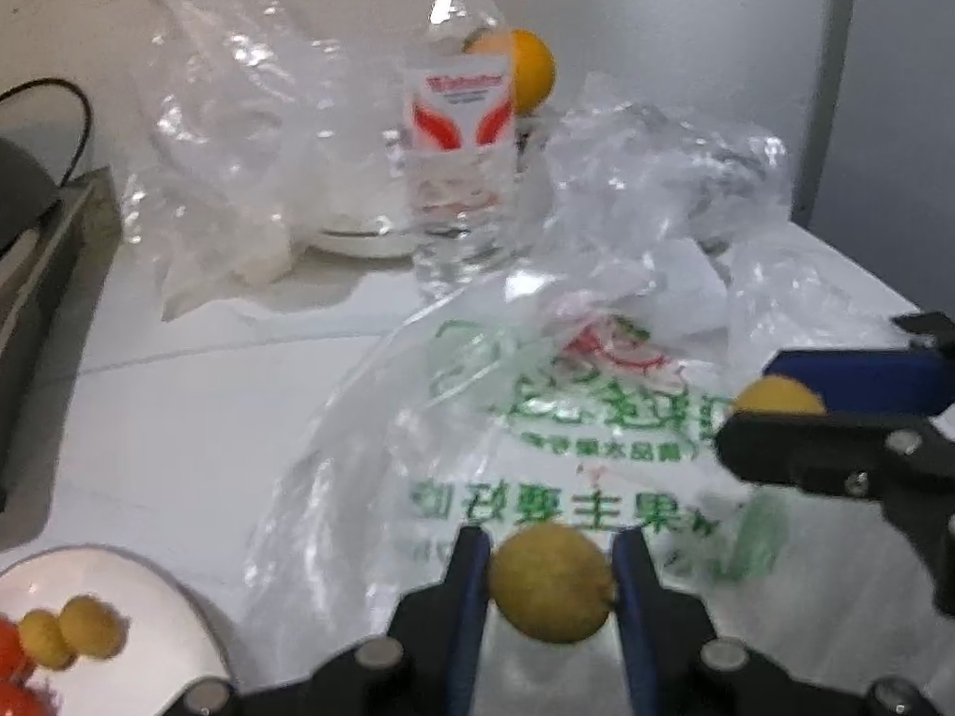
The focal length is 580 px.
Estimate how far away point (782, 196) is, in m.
0.29
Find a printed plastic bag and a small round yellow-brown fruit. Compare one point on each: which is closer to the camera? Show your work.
Printed plastic bag: at (552, 399), depth ≈ 28.4 cm
Small round yellow-brown fruit: at (552, 596), depth ≈ 10.4 cm
Depths: 10.4 < 28.4
Answer: small round yellow-brown fruit
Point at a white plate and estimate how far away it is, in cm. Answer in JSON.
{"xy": [162, 643], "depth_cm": 16.9}
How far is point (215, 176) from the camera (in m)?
0.26
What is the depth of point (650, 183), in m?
0.28
